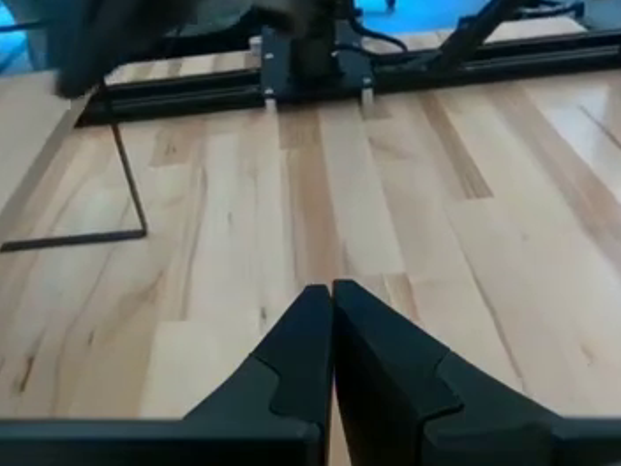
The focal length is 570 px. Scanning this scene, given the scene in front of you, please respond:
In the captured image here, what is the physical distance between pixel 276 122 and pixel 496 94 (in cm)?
24.1

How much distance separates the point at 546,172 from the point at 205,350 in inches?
12.84

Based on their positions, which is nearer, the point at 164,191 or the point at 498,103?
the point at 164,191

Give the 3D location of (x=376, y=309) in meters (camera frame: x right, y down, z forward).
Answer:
(0.010, 0.012, 0.092)

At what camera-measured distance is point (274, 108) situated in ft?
2.079

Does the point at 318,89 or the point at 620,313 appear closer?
the point at 620,313

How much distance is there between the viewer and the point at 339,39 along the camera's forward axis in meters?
0.674

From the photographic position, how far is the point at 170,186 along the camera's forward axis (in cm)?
52.6

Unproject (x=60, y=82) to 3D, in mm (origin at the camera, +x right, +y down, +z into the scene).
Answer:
(-123, -74, 269)

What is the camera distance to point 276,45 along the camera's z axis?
71.5 cm

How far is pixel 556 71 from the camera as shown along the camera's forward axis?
2.133 feet

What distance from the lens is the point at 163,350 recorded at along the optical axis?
0.368 m

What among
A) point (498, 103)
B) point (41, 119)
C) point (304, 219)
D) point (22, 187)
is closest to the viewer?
point (22, 187)

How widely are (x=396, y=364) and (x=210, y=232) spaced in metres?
0.403

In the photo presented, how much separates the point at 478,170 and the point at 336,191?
128 mm

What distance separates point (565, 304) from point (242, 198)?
0.264m

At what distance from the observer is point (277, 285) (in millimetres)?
410

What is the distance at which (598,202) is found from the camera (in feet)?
1.522

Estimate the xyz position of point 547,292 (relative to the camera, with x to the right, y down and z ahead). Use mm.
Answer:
(156, 39, 390)

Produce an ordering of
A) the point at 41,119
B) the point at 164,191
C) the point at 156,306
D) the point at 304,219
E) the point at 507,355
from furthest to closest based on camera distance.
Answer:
the point at 164,191 > the point at 304,219 > the point at 156,306 > the point at 507,355 > the point at 41,119

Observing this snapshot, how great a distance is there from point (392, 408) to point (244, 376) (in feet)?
0.059

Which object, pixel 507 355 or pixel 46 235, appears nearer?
pixel 507 355

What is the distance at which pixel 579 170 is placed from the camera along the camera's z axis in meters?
0.500
